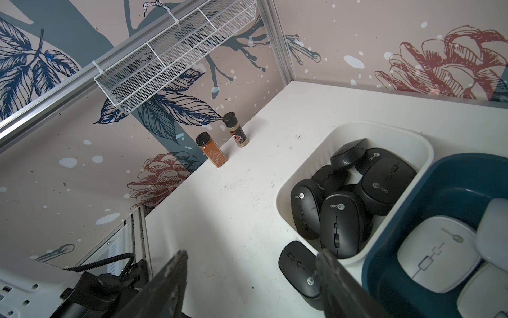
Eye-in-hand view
The axial distance from the jaws to the blue bin located at (454, 179) is 15.8 centimeters.
Compared with the fingertips, the blue bin located at (454, 179) sits off to the side by 29.3 centimeters to the right.
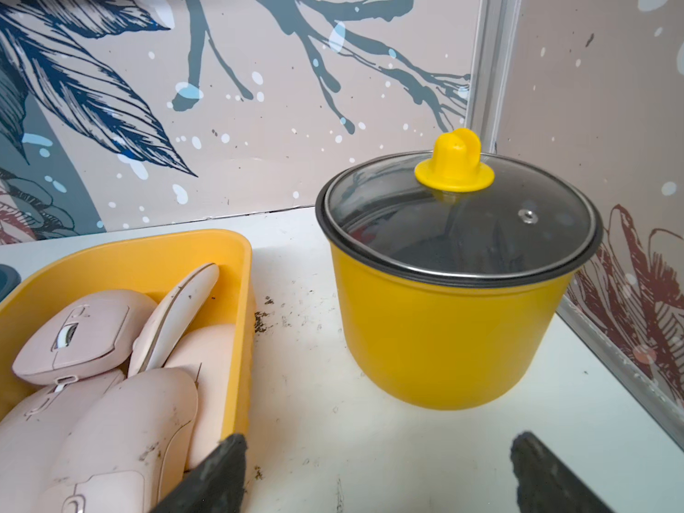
The axial distance from the jaws to the pink mice located at (79, 334) is 10.2 centimeters.
Compared with the fingertips, the yellow box located at (132, 252) sits off to the side by 22.4 centimeters to the left.
